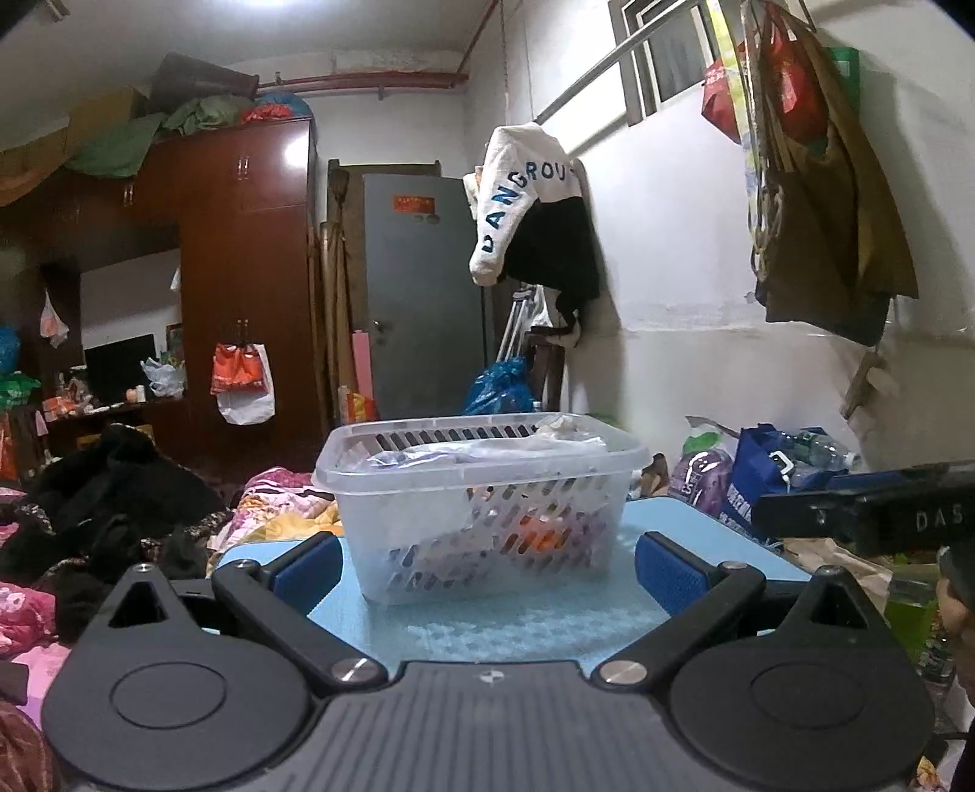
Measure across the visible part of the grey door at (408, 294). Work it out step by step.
Real size ≈ 74.2 cm
Edge pixels: (367, 297), (481, 291)
Size in pixels = √((481 − 367)² + (297 − 291)²) = 114 px
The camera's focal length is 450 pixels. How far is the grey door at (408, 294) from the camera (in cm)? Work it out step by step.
Depth = focal length × real size ÷ size in pixels = 450 × 74.2 ÷ 114 = 292.9 cm
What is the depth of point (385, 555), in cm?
36.1
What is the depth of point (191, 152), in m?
1.856
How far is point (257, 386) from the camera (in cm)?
225.2
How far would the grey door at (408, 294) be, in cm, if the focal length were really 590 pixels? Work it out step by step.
Depth = focal length × real size ÷ size in pixels = 590 × 74.2 ÷ 114 = 384.0 cm
